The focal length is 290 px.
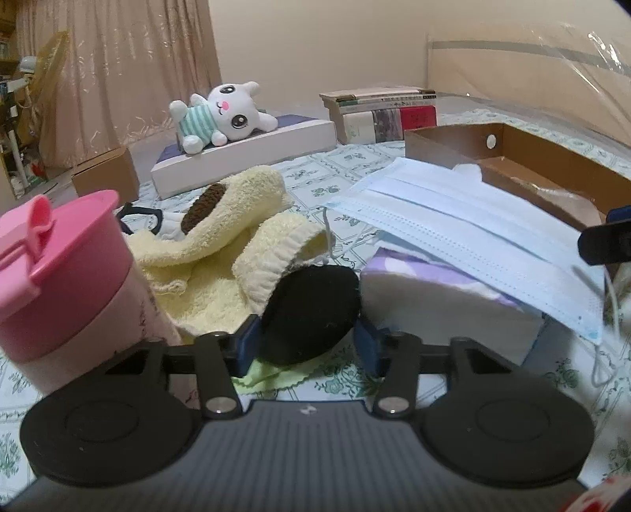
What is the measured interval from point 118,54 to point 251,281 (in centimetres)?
217.0

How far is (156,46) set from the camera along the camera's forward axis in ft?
4.740

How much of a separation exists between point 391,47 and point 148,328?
177.8 cm

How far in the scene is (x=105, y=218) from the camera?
0.088 meters

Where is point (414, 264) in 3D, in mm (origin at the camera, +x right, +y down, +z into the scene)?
(51, 7, 134)

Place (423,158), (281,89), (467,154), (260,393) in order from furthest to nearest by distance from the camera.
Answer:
(281,89)
(467,154)
(423,158)
(260,393)

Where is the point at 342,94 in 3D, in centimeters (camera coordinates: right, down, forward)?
(7.4, -33.0, 56.3)

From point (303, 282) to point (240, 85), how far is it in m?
0.479

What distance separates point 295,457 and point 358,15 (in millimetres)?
1736

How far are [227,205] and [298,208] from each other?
0.491 ft

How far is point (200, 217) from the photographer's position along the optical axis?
22.1 centimetres

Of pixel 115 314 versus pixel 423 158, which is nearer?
pixel 115 314

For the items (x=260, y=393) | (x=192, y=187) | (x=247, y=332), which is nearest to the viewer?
(x=247, y=332)

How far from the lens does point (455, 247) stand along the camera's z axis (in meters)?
0.130

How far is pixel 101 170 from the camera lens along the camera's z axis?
453 millimetres

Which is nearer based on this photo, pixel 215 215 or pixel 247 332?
pixel 247 332

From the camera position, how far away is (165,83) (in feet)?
5.274

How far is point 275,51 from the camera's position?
116.2cm

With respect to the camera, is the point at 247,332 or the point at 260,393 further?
the point at 260,393

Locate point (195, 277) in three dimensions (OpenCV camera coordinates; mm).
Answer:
(-87, 21, 216)

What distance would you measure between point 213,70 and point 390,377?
5.321ft

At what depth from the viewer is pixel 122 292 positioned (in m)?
0.095

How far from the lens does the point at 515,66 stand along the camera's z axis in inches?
36.36
